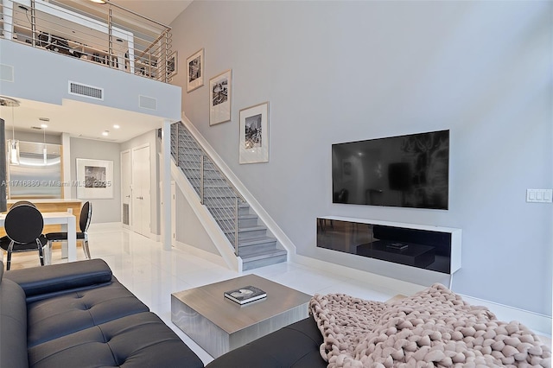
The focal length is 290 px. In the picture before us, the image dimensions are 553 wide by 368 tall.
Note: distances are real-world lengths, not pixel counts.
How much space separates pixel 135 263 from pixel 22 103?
9.24 feet

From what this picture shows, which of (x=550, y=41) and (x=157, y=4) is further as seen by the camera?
(x=157, y=4)

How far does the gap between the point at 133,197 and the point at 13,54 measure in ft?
13.8

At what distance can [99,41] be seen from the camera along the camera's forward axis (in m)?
7.31

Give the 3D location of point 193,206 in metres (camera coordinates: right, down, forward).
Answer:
(-1.52, 0.40, 5.22)

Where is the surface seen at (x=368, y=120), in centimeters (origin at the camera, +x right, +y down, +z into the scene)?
(119, -82, 371)

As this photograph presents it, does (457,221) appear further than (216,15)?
No

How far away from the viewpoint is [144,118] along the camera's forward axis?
5551mm

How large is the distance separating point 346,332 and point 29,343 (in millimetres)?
1509

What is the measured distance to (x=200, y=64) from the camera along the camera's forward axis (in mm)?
6984

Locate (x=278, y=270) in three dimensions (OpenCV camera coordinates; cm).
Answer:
(3, 128, 421)

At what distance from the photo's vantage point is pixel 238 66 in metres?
5.81

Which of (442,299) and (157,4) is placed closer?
(442,299)

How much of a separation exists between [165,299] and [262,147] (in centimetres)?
299

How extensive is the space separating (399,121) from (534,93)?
1200 mm

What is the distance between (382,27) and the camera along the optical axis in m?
3.54

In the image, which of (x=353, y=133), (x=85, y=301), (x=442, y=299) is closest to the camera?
(x=442, y=299)

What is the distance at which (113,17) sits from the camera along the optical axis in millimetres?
7449

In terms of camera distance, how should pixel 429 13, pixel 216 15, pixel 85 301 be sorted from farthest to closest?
pixel 216 15 → pixel 429 13 → pixel 85 301

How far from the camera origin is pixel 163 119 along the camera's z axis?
5.63 m

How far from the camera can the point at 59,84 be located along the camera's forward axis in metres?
4.26

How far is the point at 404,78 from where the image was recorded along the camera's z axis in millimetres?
3371

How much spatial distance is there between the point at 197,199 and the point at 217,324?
3415mm
